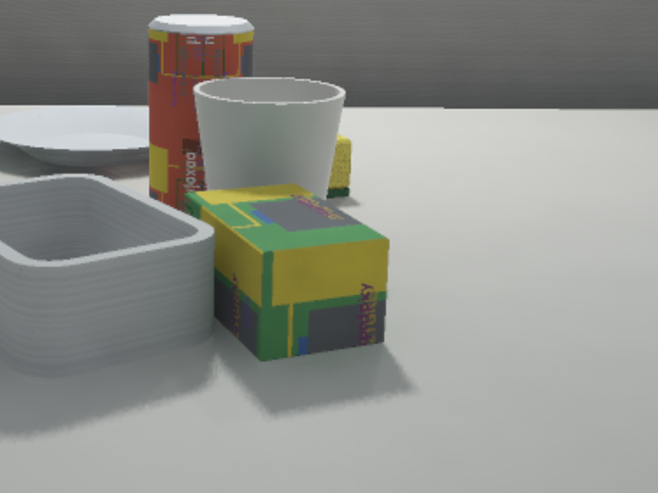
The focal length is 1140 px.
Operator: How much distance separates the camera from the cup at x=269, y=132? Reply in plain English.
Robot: Approximately 61.5 cm.
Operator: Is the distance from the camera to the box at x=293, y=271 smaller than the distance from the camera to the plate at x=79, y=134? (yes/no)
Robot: yes
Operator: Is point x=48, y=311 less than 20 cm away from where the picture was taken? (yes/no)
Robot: no
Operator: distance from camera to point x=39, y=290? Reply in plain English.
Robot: Around 47.8 cm.
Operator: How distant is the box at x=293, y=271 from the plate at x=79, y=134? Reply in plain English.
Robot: About 46.8 cm, straight-line.
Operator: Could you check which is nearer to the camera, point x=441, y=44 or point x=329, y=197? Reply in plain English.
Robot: Going with point x=329, y=197.
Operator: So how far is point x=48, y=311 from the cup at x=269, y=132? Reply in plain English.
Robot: approx 18.3 cm
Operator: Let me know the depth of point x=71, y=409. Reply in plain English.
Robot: It's roughly 46.2 cm from the lens.
